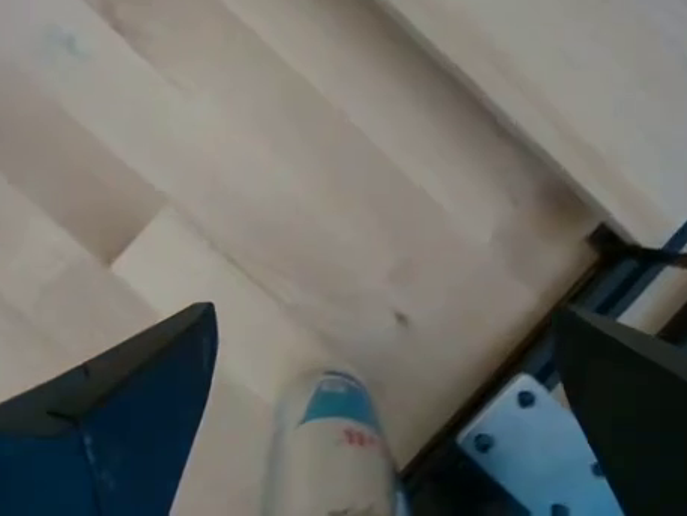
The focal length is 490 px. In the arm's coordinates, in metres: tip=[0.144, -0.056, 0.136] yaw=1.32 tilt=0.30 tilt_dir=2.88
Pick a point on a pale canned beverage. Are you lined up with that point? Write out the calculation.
Pale canned beverage: pixel (332, 477)
Going straight down, the gripper lands at: (364, 263)
Gap right in the image ≈ -0.014 m
Gap up in the image ≈ -0.062 m
Image right, in the arm's axes = (cos(yaw), sin(yaw)) = (cos(1.32), sin(1.32)) = (0.248, 0.969)
Image up, in the arm's axes = (-sin(yaw), cos(yaw)) = (-0.969, 0.248)
Move = gap right * image right + gap up * image up = -0.014 * (0.248, 0.969) + (-0.062) * (-0.969, 0.248) = (0.057, -0.029) m
New position = tip + move = (0.144, -0.056) + (0.057, -0.029) = (0.201, -0.085) m
Distance to move = sqrt(0.057^2 + (-0.029)^2) = 0.064 m
Lined up (within 0.02 m)? 0.064 >= 0.02, so no
